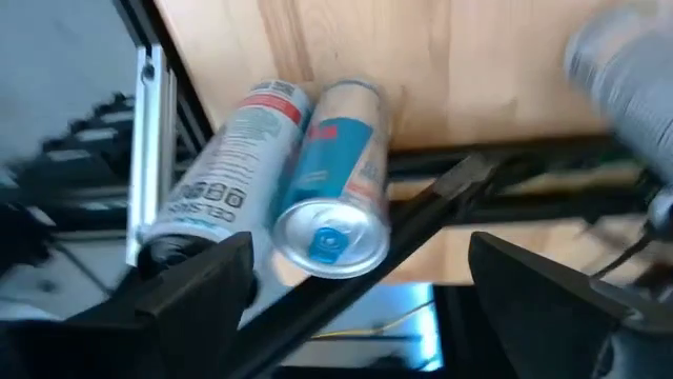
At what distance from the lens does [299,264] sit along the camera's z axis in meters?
0.166

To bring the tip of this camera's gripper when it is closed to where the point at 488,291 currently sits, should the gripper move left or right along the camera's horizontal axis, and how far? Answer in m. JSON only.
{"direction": "right", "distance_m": 0.036}

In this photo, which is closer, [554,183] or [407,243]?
[407,243]

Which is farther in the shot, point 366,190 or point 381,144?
point 381,144

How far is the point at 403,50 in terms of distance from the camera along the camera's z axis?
0.749ft

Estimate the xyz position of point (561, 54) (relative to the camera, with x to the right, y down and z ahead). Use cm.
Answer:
(14.6, -8.6, 21.8)

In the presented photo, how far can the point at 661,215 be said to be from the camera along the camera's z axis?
0.227 metres

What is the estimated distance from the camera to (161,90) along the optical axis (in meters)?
0.238

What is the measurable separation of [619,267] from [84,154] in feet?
1.741

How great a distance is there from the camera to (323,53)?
236mm

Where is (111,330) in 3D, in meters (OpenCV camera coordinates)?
(-0.033, 0.021, 0.050)

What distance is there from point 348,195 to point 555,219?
0.216 metres

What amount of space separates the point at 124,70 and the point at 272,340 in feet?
0.777

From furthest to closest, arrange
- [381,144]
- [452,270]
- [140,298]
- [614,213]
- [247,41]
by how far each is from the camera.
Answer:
[452,270], [614,213], [247,41], [381,144], [140,298]

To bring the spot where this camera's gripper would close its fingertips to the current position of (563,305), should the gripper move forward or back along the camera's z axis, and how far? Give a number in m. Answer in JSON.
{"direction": "back", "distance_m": 0.036}

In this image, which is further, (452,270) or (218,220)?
(452,270)

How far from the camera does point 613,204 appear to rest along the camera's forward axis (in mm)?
260

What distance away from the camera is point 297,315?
6.72 inches

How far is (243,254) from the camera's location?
0.095 meters

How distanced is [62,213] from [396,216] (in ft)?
1.136

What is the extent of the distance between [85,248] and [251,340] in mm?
336

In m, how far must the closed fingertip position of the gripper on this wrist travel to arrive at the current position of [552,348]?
0.054

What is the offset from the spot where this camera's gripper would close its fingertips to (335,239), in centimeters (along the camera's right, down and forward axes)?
(-1.0, 0.5, 4.8)

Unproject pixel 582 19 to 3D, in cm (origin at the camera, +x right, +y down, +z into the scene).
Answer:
(15.0, -10.2, 20.5)

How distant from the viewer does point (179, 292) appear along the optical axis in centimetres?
6.8

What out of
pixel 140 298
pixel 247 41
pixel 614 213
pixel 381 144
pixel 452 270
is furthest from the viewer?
pixel 452 270

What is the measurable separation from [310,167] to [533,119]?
181 mm
